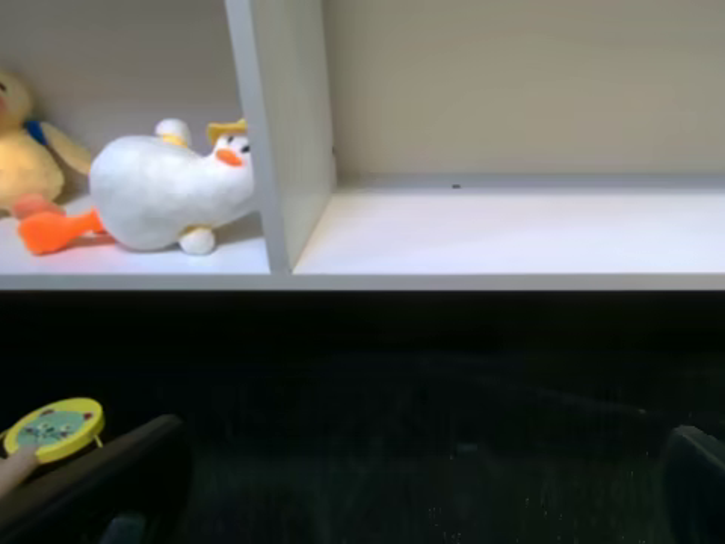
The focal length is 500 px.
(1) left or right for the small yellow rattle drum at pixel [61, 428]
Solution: left
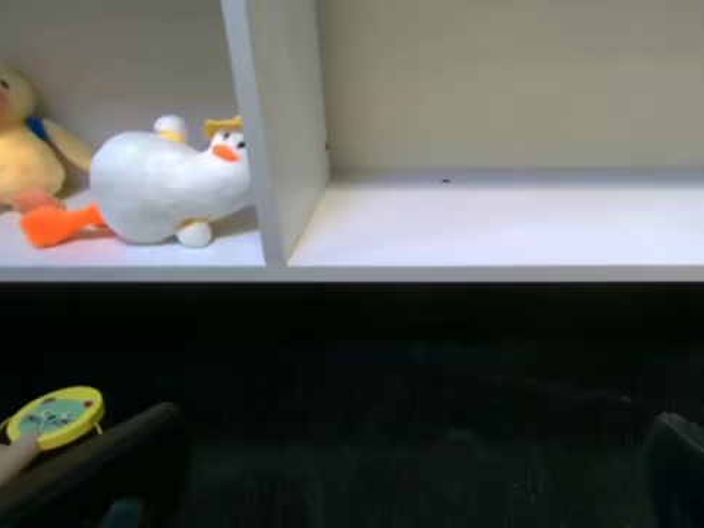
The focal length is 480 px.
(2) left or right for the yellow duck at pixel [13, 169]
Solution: left
